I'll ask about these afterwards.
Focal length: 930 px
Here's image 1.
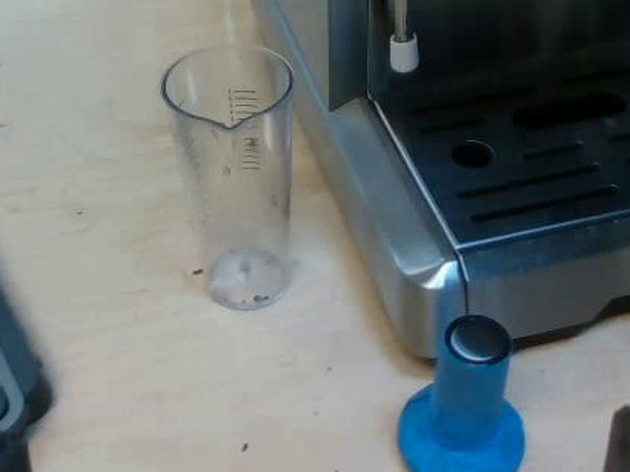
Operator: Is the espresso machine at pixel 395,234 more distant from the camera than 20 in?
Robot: no
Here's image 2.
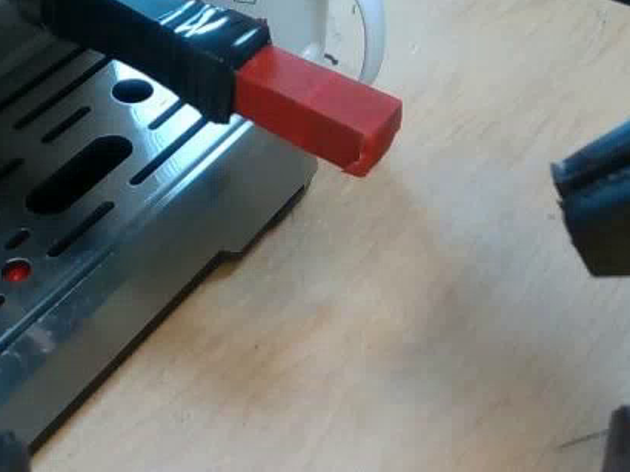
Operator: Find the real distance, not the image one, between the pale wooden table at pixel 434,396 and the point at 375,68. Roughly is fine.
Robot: 7 in
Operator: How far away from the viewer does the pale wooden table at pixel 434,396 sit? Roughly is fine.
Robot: 15 in
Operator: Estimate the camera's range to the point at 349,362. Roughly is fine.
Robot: 16 in
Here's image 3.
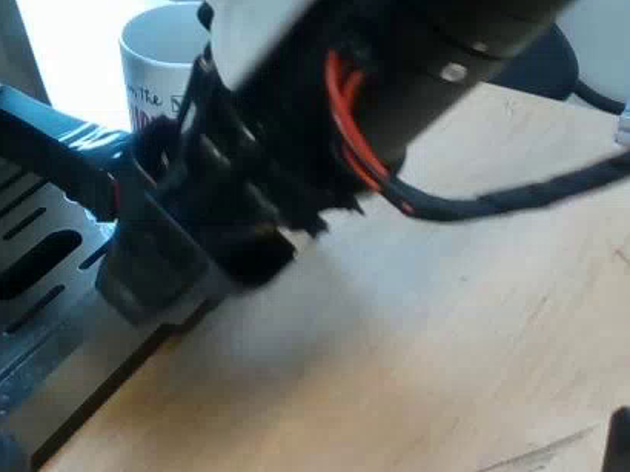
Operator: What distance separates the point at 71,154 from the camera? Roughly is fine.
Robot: 13 in
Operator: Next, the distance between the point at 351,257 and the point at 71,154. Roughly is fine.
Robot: 9 in
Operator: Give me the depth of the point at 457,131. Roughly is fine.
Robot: 25 in
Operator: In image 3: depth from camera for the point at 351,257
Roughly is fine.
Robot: 21 in
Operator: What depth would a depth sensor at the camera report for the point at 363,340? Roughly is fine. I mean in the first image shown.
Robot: 17 in
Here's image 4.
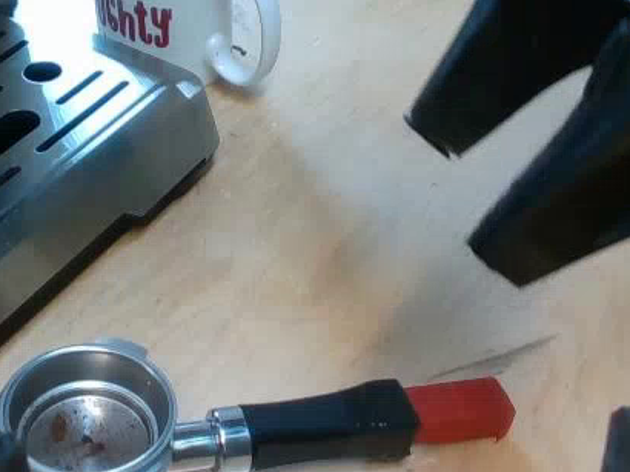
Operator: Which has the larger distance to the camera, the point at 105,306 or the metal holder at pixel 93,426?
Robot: the point at 105,306
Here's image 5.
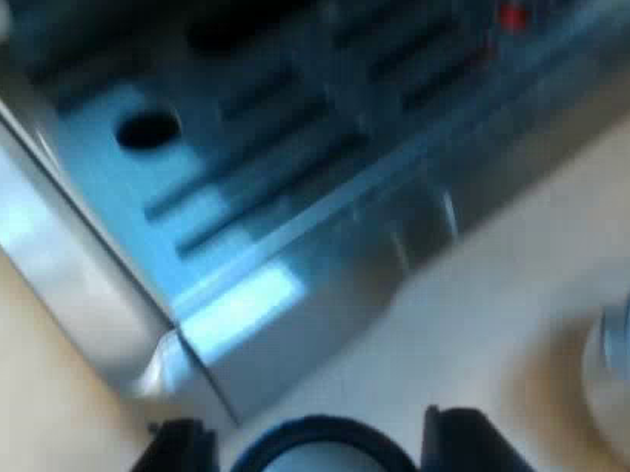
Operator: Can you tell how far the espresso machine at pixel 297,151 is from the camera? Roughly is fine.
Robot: 10 in
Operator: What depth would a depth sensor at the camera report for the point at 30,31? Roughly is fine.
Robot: 11 in
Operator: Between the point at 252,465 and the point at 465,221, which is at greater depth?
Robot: the point at 465,221
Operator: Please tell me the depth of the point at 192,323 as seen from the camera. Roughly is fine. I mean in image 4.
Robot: 17 in
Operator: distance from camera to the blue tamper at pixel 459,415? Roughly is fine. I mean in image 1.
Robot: 13 in
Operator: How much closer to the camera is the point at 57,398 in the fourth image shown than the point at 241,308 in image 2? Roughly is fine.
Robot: 3 in
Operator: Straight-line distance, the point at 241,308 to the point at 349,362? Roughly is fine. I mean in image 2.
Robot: 2 in
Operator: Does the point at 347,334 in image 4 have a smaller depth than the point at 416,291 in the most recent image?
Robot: no
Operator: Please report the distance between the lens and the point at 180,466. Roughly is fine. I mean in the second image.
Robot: 14 in
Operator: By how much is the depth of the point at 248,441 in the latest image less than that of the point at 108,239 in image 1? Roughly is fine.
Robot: 8 in
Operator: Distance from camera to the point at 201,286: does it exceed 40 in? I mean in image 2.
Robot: no
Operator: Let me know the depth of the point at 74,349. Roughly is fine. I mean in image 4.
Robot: 13 in
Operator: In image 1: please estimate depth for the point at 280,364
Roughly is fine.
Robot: 16 in
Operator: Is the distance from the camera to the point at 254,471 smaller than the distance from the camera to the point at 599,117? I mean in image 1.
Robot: yes
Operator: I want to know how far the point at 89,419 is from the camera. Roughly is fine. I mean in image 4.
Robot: 13 in
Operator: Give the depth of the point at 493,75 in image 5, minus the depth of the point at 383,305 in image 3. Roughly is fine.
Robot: -9 in
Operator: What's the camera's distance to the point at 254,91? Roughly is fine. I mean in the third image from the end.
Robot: 10 in
